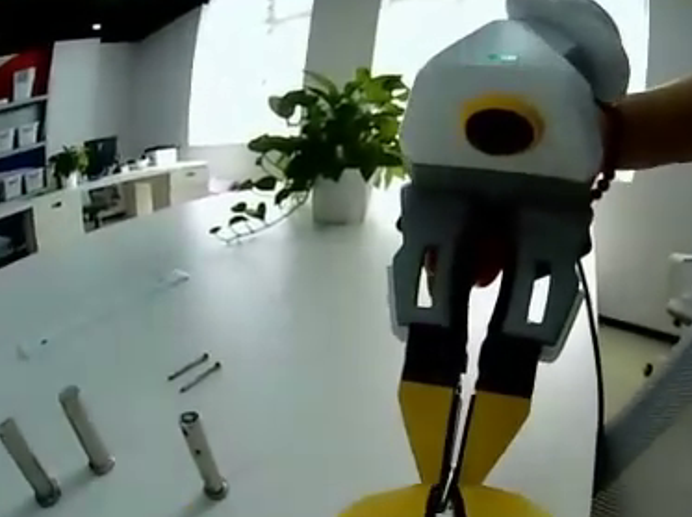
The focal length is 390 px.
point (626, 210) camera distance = 6.1 ft
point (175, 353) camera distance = 1.2 ft
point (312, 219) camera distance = 3.1 ft
